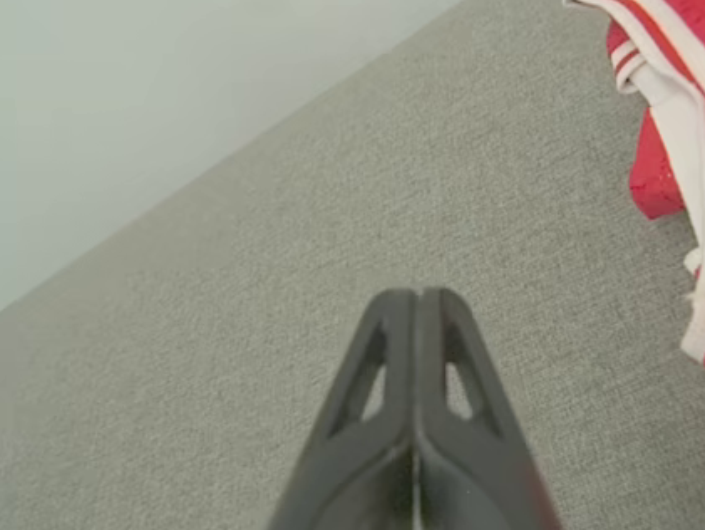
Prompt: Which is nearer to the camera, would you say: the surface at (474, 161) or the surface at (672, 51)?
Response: the surface at (672, 51)

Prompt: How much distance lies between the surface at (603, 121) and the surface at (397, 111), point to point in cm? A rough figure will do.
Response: 13 centimetres

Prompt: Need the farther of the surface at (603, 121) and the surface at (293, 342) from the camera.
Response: the surface at (293, 342)

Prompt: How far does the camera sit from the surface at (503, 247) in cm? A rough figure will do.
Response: 26 centimetres

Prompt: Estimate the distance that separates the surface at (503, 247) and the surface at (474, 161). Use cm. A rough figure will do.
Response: 5 centimetres

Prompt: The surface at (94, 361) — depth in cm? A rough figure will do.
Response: 41 centimetres

